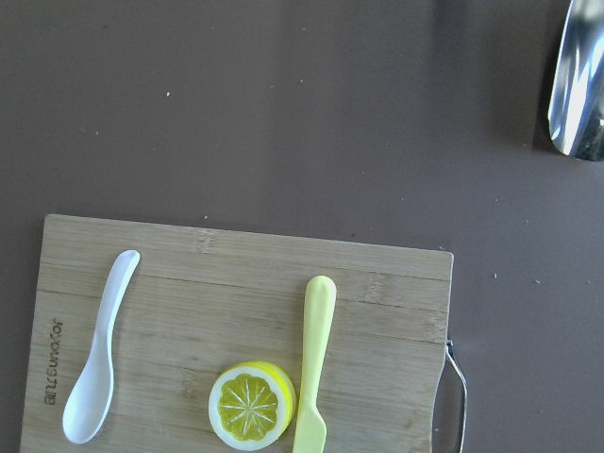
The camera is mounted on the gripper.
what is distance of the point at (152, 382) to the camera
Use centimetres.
roughly 34.0 cm

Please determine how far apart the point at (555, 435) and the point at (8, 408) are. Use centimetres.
roughly 44.2 cm

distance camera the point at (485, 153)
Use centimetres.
roughly 32.3 cm

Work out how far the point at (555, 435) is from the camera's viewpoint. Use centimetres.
roughly 30.7 cm

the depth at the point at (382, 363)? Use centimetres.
roughly 31.3 cm

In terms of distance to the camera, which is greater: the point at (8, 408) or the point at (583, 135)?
the point at (8, 408)

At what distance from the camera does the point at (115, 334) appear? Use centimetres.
roughly 34.6 cm

